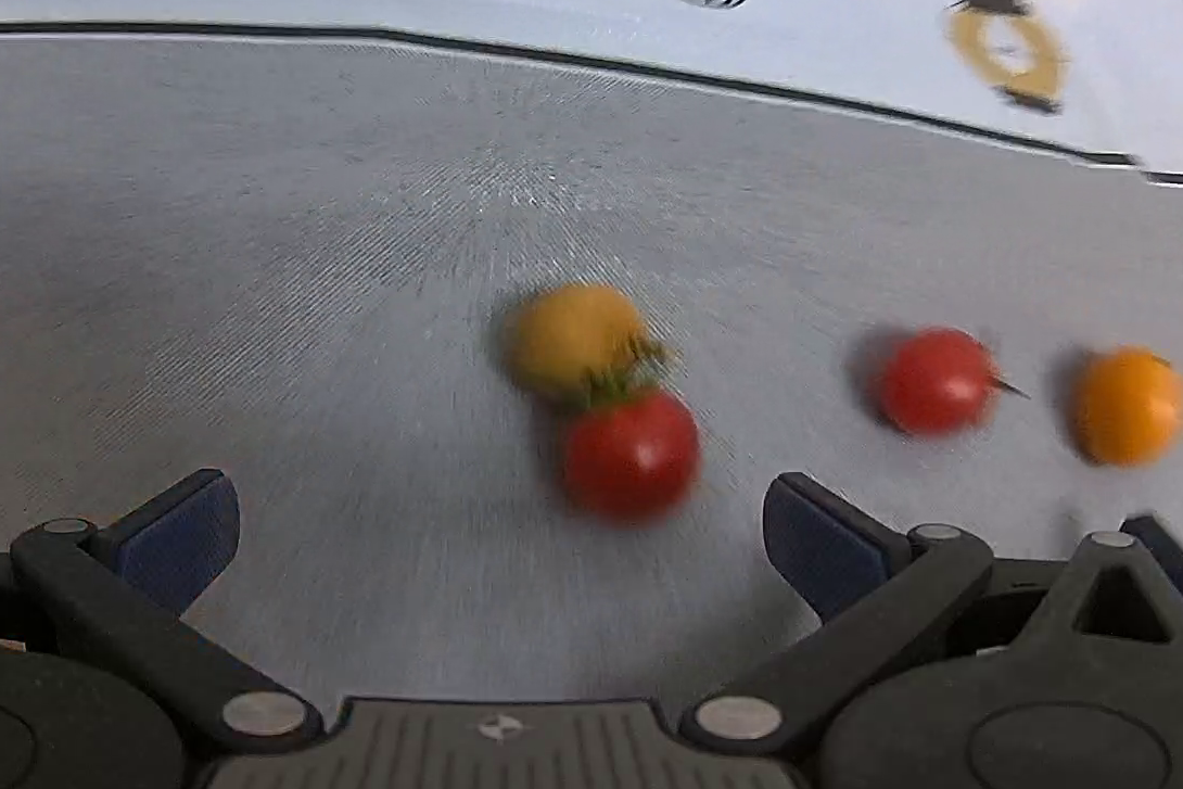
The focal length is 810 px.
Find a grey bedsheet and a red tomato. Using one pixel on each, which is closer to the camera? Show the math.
Grey bedsheet: pixel (94, 265), depth ~ 18.5 cm
Red tomato: pixel (628, 449), depth ~ 16.3 cm
Comparison: 16.3 < 18.5
Closer: red tomato
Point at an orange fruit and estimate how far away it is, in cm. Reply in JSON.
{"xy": [1128, 406], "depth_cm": 19.0}
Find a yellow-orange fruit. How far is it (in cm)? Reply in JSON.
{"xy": [569, 339], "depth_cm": 17.6}
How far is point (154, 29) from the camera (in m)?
0.218
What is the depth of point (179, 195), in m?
0.197
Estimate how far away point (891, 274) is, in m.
0.219
